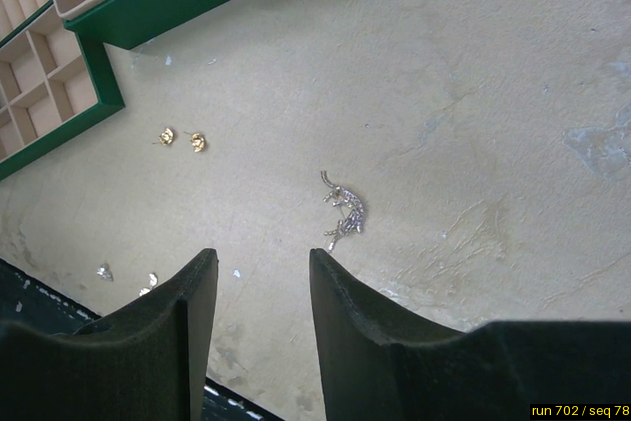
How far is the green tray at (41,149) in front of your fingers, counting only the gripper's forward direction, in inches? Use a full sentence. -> The forward offset of the green tray at (41,149) from the gripper's fingertips along the gripper's axis is 6.7 in.
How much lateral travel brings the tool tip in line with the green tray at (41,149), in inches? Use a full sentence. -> For the fingers to line up with the green tray at (41,149), the hand should shift 7.7 in to the left.
